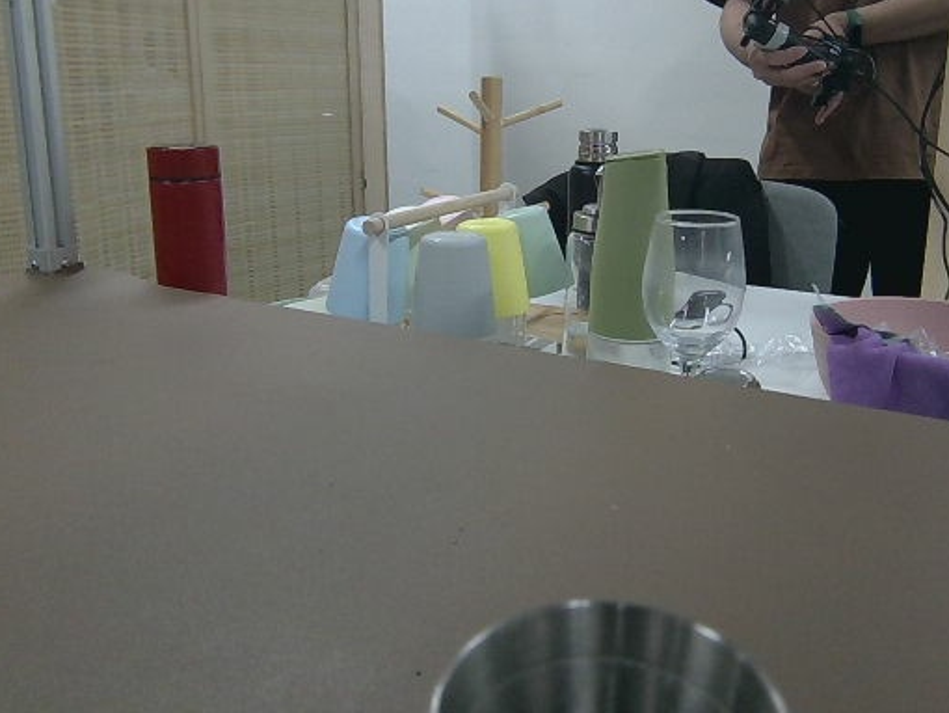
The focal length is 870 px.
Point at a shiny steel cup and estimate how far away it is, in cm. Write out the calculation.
Position in the image: (575, 656)
Opposite edges: (458, 657), (745, 657)
Span in the image = 745 - 458 = 287 px
Actual span ~ 9.9 cm
Depth = focal length * actual span / span in the image = 870 * 9.9 / 287 = 30.0 cm
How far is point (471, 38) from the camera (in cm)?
269.5
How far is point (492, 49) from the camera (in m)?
2.681
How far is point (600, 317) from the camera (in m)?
0.710
